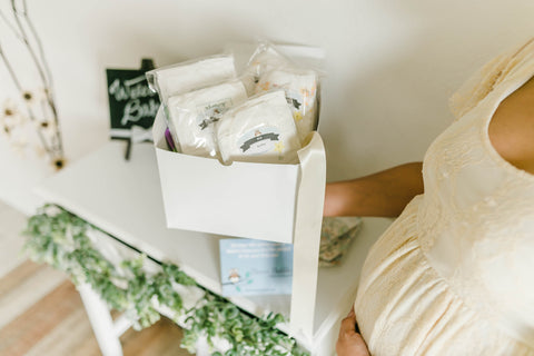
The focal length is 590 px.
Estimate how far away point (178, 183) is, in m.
0.856
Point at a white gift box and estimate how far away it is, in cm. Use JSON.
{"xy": [253, 204], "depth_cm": 84.9}
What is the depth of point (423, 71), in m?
0.957
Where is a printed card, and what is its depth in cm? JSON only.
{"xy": [255, 267], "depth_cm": 98.8}
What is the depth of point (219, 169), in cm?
82.0
